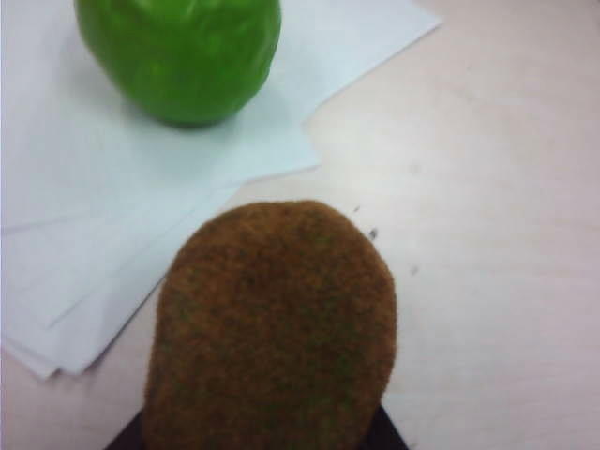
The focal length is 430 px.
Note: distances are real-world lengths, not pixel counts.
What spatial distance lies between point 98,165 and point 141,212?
3.0 centimetres

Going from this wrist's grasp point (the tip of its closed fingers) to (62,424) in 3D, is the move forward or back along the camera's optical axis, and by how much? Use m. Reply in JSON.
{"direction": "forward", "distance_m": 0.037}

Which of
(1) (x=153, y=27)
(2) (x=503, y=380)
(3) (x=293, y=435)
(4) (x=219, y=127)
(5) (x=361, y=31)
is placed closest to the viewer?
(3) (x=293, y=435)

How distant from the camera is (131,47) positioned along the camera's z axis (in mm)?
156

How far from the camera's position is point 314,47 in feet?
0.878

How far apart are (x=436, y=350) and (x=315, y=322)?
11.2cm

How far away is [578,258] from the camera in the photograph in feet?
0.727

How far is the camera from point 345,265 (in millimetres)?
88

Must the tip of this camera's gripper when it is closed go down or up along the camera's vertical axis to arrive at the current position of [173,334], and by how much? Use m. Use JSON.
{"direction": "up", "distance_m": 0.018}

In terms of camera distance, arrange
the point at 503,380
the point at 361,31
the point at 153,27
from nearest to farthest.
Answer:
the point at 153,27, the point at 503,380, the point at 361,31

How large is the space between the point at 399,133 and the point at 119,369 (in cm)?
18.2

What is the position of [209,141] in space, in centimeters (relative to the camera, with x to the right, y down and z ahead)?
(-4.7, -4.0, 20.8)

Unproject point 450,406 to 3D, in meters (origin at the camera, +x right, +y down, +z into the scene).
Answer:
(0.056, 0.070, 0.164)

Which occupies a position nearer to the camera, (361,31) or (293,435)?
(293,435)

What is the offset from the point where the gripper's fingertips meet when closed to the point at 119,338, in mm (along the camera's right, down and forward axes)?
(-56, 3, 54)

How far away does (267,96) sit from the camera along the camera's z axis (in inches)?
9.23

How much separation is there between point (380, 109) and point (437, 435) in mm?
172

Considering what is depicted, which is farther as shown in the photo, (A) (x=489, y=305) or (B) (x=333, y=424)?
(A) (x=489, y=305)

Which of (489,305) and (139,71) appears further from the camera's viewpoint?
(489,305)

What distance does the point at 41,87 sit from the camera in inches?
7.97

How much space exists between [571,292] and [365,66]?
17.2 cm

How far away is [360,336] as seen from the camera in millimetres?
83

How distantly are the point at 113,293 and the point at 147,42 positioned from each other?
92 millimetres

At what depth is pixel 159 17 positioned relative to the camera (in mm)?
150

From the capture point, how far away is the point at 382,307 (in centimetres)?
8.8

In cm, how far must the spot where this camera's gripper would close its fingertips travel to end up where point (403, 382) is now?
8.7

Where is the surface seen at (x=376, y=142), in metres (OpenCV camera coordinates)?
(0.039, -0.044, 0.234)
